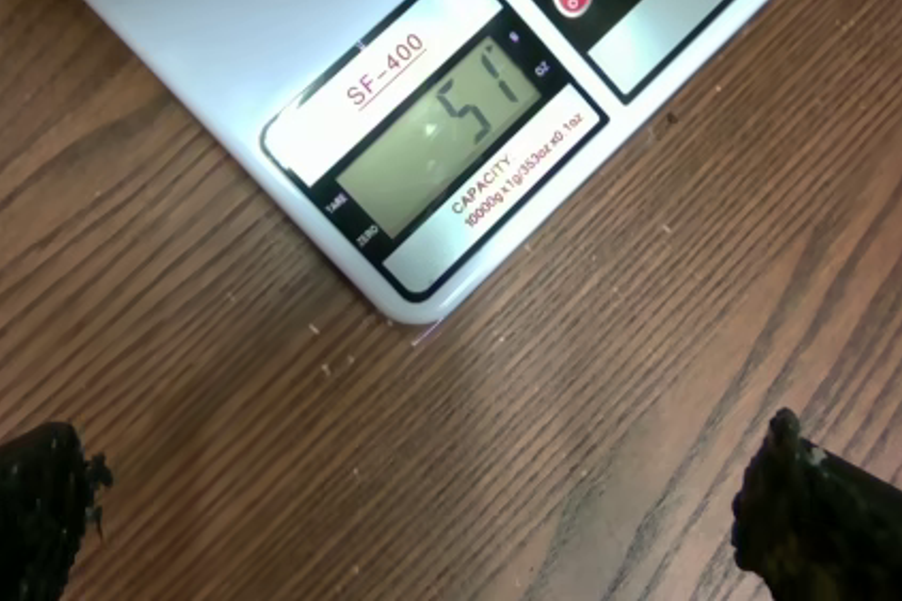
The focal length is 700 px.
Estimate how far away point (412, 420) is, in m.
0.178
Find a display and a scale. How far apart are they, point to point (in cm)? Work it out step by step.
Display: at (472, 107), depth: about 16.8 cm
Scale: at (423, 45), depth: about 16.6 cm
Gap in the image plane: about 1.9 cm
Depth gap = 16.8 - 16.6 = 0.2 cm
Distance = sqrt(gap in the image plane^2 + depth gap^2) = sqrt(1.9^2 + 0.2^2) = 1.9 cm
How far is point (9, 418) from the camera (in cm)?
17.0
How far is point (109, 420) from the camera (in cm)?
17.2
